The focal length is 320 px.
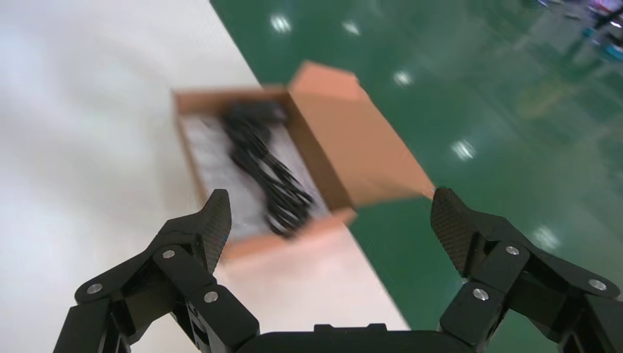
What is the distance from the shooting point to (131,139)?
1.373 ft

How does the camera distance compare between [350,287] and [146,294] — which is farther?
[350,287]

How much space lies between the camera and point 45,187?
0.352 meters

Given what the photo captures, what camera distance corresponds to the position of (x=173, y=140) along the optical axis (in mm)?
441

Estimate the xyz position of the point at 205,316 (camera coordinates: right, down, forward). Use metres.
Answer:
(-0.026, 0.032, 0.076)

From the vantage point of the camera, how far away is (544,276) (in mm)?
96

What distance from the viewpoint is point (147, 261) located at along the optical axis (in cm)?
9.8

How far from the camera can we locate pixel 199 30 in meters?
0.577

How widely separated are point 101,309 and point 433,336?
80 mm

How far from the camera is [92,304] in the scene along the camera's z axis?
0.266ft

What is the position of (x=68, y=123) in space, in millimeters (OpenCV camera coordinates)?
(-305, -71, 395)

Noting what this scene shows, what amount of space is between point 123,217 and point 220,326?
0.356 m

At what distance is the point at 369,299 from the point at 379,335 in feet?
1.244

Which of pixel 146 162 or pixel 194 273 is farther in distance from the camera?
pixel 146 162

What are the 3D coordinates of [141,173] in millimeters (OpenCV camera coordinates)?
(-217, -9, 402)

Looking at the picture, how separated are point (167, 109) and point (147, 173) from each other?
111 millimetres

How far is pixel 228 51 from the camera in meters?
0.573

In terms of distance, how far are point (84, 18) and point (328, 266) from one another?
0.529 meters

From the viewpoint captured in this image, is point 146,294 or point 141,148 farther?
point 141,148

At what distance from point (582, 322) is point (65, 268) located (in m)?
0.409

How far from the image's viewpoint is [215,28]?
598mm
